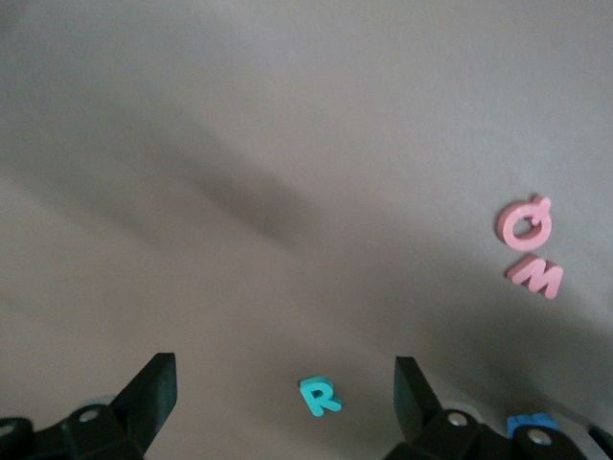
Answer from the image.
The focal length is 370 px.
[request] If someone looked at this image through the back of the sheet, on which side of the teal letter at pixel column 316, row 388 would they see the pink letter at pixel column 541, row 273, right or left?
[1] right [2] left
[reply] 2
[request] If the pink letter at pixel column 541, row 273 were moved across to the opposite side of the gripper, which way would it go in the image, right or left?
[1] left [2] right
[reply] 1
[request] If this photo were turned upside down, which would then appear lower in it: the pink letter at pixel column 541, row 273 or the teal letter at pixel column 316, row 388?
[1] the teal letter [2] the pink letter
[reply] 2
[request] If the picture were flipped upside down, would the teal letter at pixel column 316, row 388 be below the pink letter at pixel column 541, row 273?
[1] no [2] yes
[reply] 1
